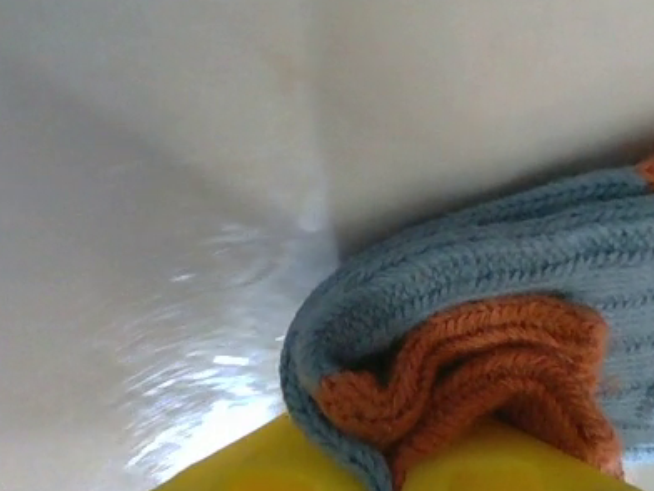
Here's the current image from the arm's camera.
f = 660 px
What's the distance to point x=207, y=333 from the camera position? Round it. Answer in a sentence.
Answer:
Point x=207, y=333 is at a depth of 9 cm.
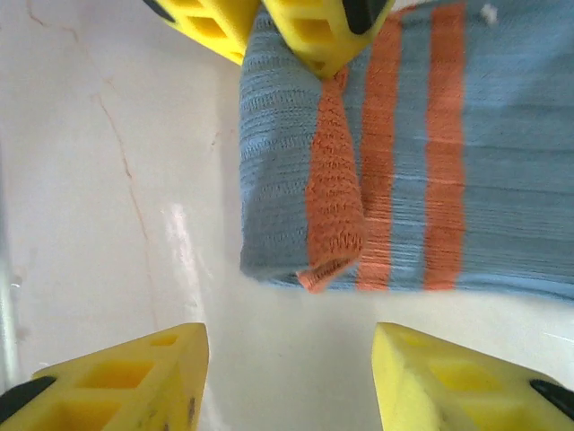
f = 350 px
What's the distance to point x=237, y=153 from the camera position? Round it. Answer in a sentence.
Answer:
Point x=237, y=153 is at a depth of 13 cm.
